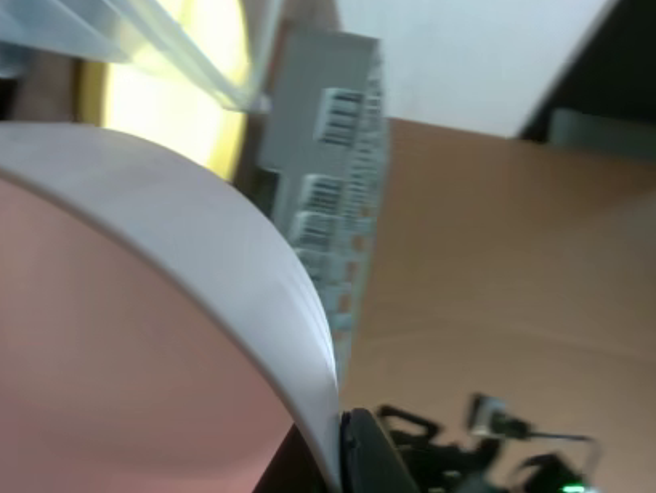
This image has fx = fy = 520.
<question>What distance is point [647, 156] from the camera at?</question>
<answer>1.090 m</answer>
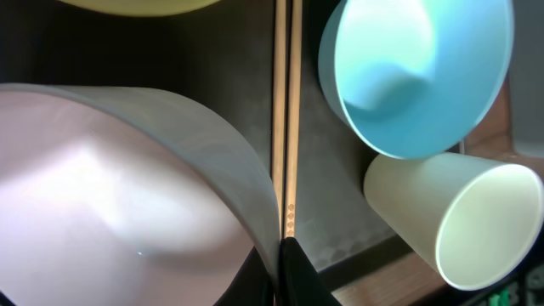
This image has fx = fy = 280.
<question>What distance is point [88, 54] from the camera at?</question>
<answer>0.147 m</answer>
